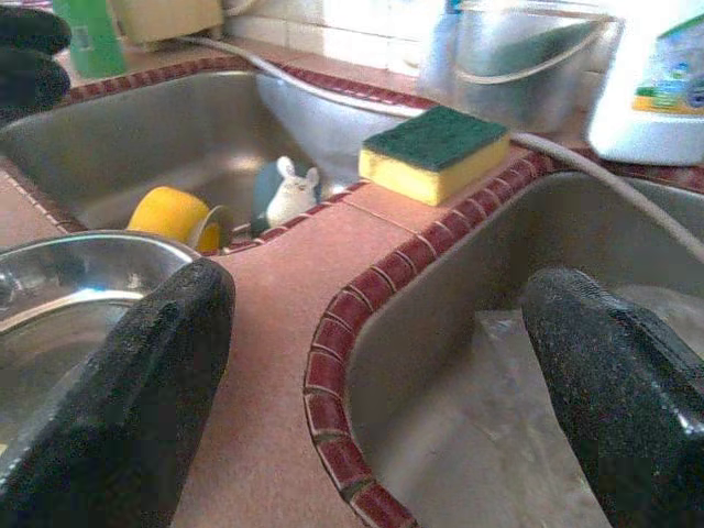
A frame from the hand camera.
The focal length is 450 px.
the yellow cup at (176, 217) depth value ... 42 centimeters
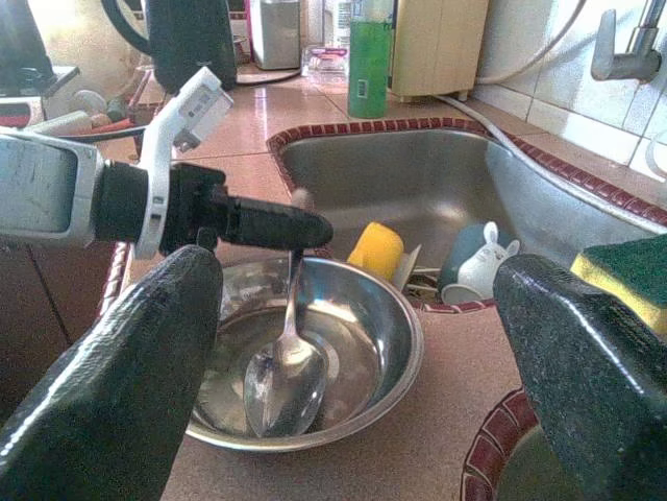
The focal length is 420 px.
the point at (634, 105) depth value ... 48 centimeters
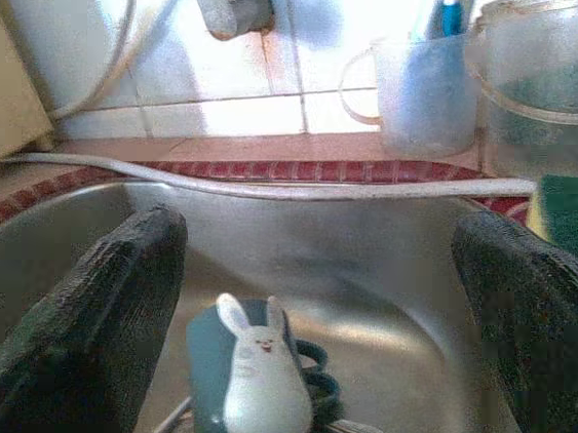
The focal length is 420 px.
the point at (76, 70) depth value ... 44 centimeters
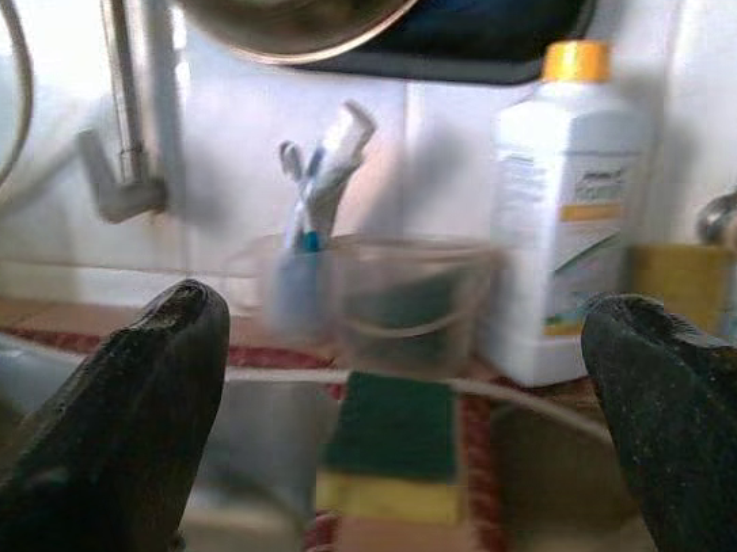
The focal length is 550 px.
the sponge at (390, 444) depth value ... 28 centimeters
